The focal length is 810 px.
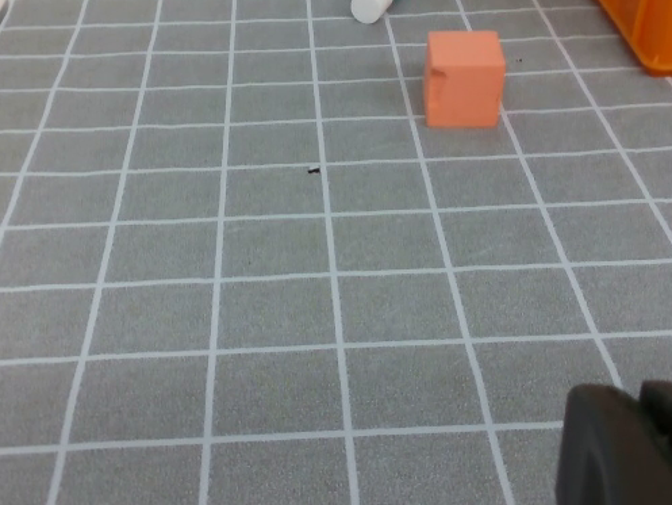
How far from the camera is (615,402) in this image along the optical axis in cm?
10.5

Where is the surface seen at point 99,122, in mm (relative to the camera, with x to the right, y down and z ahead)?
(-130, -71, 443)

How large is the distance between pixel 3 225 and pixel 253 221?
116mm

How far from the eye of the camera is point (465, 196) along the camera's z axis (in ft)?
1.281

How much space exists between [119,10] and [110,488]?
376mm

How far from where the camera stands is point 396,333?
0.324 meters

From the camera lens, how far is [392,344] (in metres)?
0.319

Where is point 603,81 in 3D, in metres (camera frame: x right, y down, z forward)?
(0.152, -0.097, 0.472)

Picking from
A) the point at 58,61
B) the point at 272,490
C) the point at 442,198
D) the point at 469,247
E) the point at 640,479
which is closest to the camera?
the point at 640,479

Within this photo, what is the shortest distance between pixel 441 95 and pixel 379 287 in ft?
0.432

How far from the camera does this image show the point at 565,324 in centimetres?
32.8

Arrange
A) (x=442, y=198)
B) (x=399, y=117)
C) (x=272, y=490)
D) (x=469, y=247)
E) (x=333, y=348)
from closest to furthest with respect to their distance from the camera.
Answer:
1. (x=272, y=490)
2. (x=333, y=348)
3. (x=469, y=247)
4. (x=442, y=198)
5. (x=399, y=117)

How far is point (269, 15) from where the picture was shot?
541 millimetres

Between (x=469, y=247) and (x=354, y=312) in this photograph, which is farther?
(x=469, y=247)

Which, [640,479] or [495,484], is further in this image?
[495,484]

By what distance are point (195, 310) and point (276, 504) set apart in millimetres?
96

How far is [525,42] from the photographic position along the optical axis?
0.510 metres

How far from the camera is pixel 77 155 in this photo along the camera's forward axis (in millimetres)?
419

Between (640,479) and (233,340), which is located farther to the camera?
(233,340)

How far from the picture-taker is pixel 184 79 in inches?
18.83

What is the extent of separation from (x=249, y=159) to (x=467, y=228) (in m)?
0.118

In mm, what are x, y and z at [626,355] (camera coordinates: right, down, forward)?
(110, 39, 316)

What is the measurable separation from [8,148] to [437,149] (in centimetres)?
22.4
